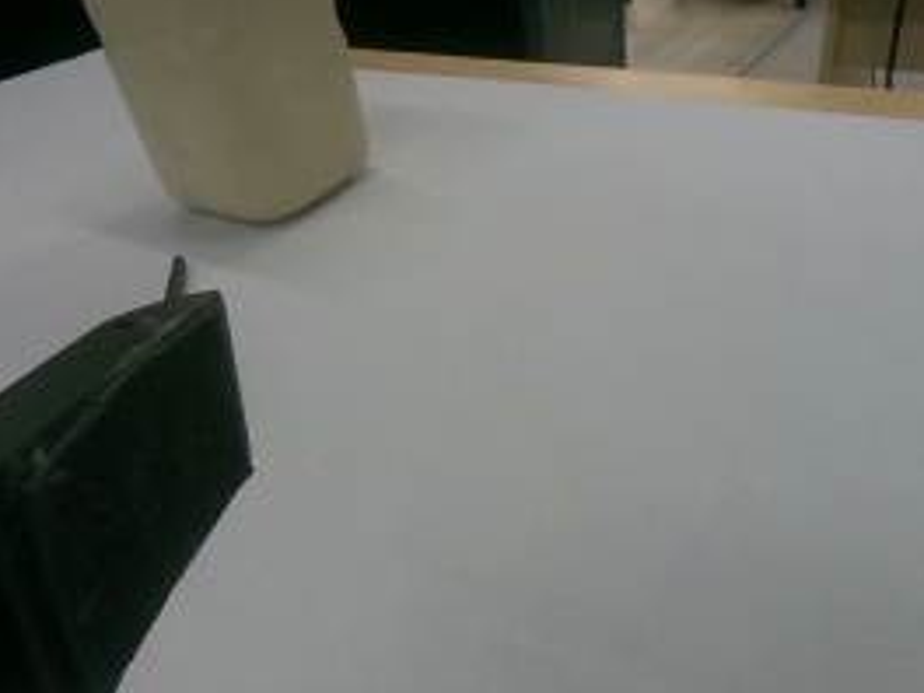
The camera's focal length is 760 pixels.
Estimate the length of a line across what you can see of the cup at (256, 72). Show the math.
True size: about 9.8 cm
Edge pixels: (128, 105), (348, 50)
Size in the image = sqrt((348 - 128)^2 + (105 - 50)^2) = 227 px
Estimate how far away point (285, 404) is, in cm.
24.6
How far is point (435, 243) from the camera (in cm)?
32.4
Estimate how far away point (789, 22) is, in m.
2.903
